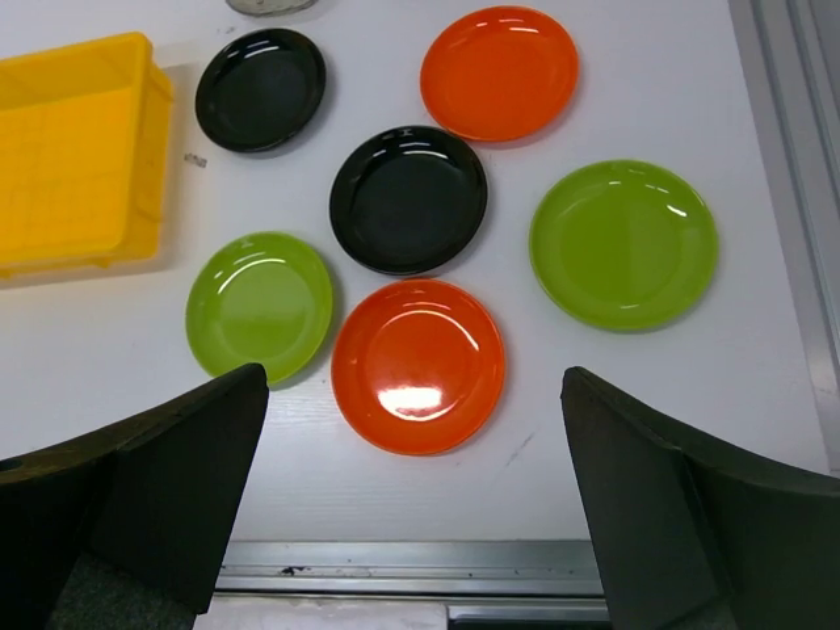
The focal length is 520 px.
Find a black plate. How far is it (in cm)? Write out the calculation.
Location: (410, 190)
Endpoints: (331, 200), (486, 200)
Span in pixels = 486 - 331 = 155 px
Physical span ~ 14.8 cm
Distance from the camera = focal length * physical span / span in pixels = 520 * 14.8 / 155 = 49.7 cm
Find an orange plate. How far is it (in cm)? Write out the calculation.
Location: (418, 357)
Endpoints: (418, 280), (418, 454)
Span in pixels = 454 - 280 = 174 px
Physical span ~ 15.0 cm
Distance from the camera = focal length * physical span / span in pixels = 520 * 15.0 / 174 = 44.8 cm
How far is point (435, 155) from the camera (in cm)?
49.6
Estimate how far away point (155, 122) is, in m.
0.538
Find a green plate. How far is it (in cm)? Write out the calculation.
Location: (622, 232)
Endpoints: (530, 245), (717, 245)
Span in pixels = 717 - 530 = 187 px
Physical span ~ 15.1 cm
Distance from the camera = focal length * physical span / span in pixels = 520 * 15.1 / 187 = 42.0 cm
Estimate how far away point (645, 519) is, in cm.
9.1
